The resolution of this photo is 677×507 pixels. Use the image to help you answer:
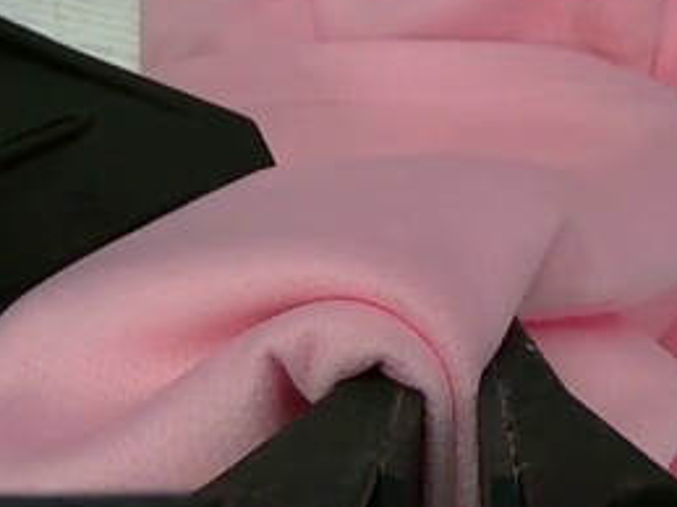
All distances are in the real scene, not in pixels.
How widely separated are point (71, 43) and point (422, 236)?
180 mm

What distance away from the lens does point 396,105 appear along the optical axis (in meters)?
0.246

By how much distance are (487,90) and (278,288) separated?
0.425 ft

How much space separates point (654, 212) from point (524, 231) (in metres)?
0.084

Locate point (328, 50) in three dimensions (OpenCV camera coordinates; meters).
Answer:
(-0.002, -0.052, 0.263)

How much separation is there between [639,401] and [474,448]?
0.092 metres

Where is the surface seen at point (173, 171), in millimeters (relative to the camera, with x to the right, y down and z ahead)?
(-28, -15, 183)

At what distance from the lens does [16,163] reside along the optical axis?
0.168 meters

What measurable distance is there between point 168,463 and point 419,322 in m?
0.037

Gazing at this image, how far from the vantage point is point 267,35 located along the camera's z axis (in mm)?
280

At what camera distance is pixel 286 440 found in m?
0.095

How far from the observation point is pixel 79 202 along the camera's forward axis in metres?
0.174

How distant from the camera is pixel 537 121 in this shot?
24.0 cm

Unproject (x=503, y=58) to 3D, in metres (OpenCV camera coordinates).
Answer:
(0.041, -0.049, 0.253)

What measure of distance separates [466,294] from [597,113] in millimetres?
128

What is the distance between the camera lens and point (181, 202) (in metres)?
0.183

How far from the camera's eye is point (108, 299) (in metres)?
0.141

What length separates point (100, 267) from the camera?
0.482ft
